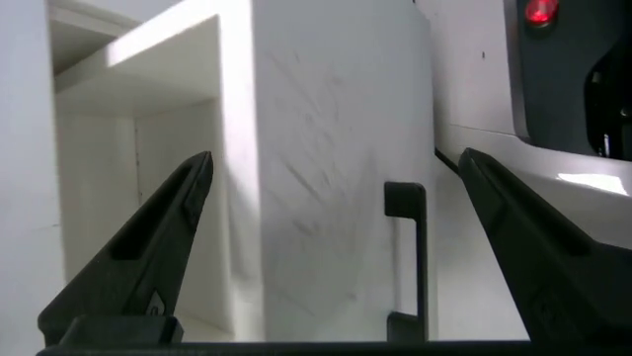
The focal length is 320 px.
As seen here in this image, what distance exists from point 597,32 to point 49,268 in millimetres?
514

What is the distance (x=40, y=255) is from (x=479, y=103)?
0.43 meters

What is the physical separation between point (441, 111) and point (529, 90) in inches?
3.65

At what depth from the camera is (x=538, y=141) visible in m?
0.35

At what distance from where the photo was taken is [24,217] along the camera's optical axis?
0.20 m

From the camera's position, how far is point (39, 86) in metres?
0.21

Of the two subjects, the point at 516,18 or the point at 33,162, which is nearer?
the point at 33,162

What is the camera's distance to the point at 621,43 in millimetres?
310

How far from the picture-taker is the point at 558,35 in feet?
1.10

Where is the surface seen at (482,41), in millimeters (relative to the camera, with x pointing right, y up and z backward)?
(199, 166, -375)

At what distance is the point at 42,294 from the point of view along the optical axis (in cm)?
20.7

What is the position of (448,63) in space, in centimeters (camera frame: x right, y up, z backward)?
(16.8, 14.7, -39.6)

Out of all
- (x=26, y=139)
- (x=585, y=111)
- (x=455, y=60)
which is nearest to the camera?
(x=26, y=139)

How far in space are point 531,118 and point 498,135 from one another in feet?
0.12

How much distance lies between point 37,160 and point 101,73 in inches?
2.99

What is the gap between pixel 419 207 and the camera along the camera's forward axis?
0.21 meters

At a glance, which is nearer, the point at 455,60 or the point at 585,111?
the point at 585,111

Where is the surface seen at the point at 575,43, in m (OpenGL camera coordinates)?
(0.271, 0.144, -0.329)

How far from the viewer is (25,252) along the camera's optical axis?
0.20 meters

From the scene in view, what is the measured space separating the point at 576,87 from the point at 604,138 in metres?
0.06

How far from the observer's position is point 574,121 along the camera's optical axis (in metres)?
0.33

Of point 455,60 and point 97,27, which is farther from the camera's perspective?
point 455,60

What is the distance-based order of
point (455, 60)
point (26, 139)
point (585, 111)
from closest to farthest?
1. point (26, 139)
2. point (585, 111)
3. point (455, 60)
